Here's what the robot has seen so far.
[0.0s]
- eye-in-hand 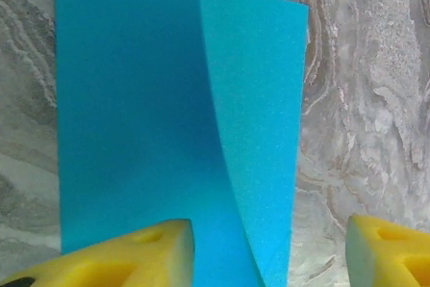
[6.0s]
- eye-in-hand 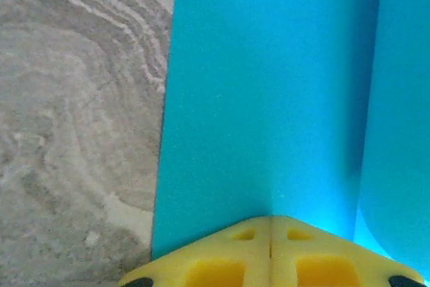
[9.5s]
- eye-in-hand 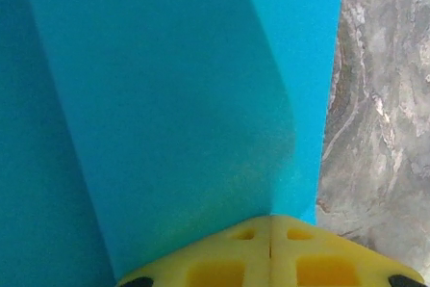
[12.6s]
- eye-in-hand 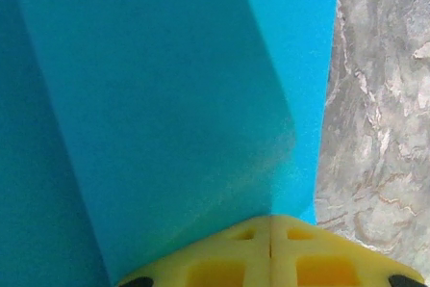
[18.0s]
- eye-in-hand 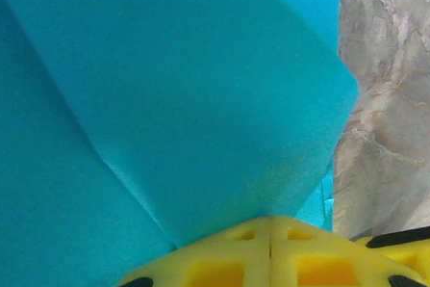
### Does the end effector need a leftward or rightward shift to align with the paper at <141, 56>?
left

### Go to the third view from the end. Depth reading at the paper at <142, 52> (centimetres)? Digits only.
5.9

